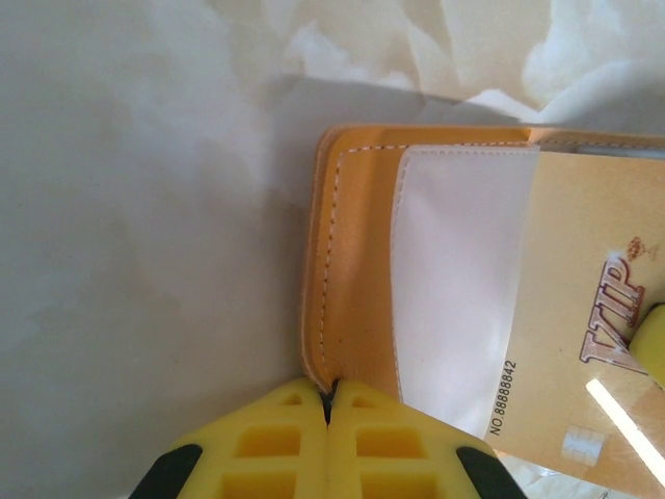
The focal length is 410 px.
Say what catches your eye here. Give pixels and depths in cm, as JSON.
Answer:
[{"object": "pale inner pocket", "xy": [457, 270], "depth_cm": 9.6}, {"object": "orange-yellow credit card", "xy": [582, 303], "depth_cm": 9.9}]

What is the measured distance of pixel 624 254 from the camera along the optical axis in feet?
0.309

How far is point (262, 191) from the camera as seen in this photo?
7.5 centimetres

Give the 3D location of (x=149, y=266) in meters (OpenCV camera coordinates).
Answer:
(-0.030, 0.002, 0.070)

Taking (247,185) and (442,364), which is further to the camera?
(442,364)

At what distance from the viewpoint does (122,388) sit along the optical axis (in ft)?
0.246

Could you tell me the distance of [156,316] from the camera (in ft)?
0.241

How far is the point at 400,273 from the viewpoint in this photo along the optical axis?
0.090m

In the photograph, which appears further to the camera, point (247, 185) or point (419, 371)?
point (419, 371)

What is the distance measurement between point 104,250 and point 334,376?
0.051 metres

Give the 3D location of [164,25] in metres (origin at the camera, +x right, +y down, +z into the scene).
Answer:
(-0.024, -0.034, 0.060)

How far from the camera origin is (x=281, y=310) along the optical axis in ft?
0.276

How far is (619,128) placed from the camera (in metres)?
0.112

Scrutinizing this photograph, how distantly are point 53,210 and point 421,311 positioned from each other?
0.245ft

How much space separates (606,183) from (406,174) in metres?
0.048

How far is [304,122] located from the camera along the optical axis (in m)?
0.074

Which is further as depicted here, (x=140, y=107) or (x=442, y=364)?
(x=442, y=364)

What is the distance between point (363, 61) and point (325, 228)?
31 mm
